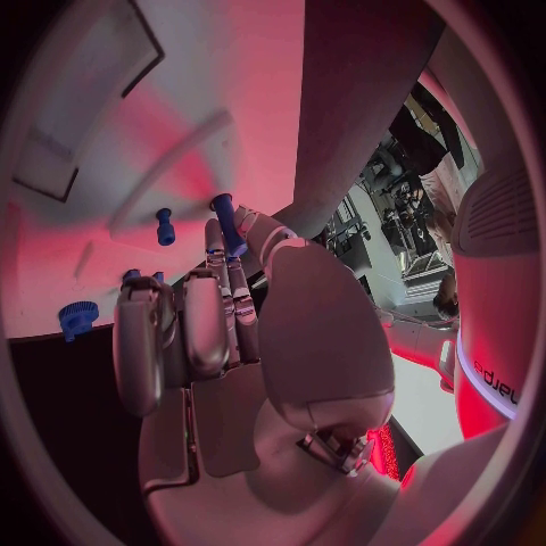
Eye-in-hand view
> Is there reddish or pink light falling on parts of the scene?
Yes, a reddish-pink light falls on parts of the scene.
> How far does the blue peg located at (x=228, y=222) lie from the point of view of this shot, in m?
approximately 0.121 m
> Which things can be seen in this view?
A grey robotic hand, several blue parts including a toothed one, a pale work surface, and a cluttered room in the background are visible.
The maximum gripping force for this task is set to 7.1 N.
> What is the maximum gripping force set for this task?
7.1 N.
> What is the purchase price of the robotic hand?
It cannot be determined from the photo.
